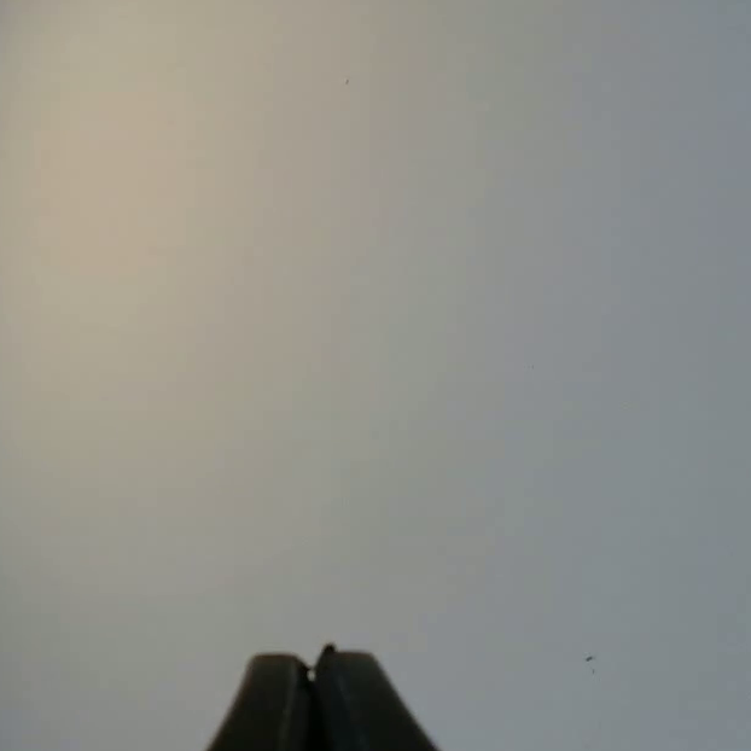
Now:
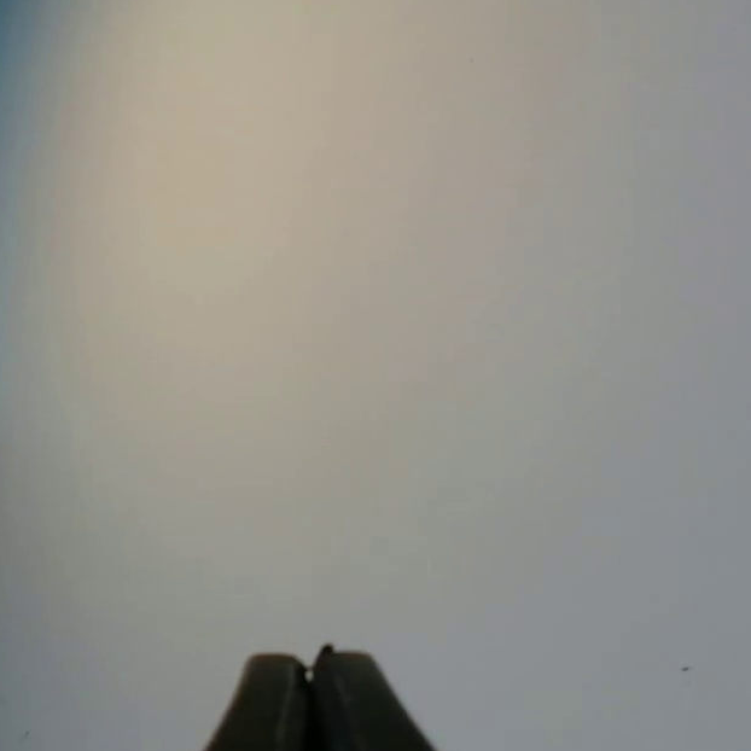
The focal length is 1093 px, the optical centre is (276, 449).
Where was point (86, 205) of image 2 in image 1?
out of view
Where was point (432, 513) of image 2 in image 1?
[346, 533]
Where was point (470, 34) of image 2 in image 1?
[340, 60]
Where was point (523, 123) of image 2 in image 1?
[398, 145]
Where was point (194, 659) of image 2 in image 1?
[124, 699]
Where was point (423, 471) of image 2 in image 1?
[333, 492]
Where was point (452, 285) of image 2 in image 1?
[344, 307]
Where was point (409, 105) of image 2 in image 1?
[288, 133]
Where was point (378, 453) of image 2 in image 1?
[288, 477]
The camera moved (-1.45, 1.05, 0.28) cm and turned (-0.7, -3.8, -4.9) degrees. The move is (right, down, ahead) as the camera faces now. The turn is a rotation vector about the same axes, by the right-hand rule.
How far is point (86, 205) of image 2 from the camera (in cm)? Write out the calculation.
Same point in image 1: out of view, so can't triangulate
Depth by eye ≈ 100.0 cm
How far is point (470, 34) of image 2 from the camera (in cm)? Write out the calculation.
Same point in image 1: (340, 60)
Lens distortion: small
Corrected for the turn = (340, 60) rotated by (0.7, 3.8, 4.9) degrees = (448, 52)
Parallax in x = 448 - 470 = -22 px
Pixels from centre = 448 - 276 = 172 px
Depth = (focal length * move right - pixels from centre * move ahead) / parallax = (1093 * (-1.45) - 172 * 0.28) / (-22) = (-1584.85 - 48.16) / (-22) = -1633.01 / (-22) = 74.2 cm
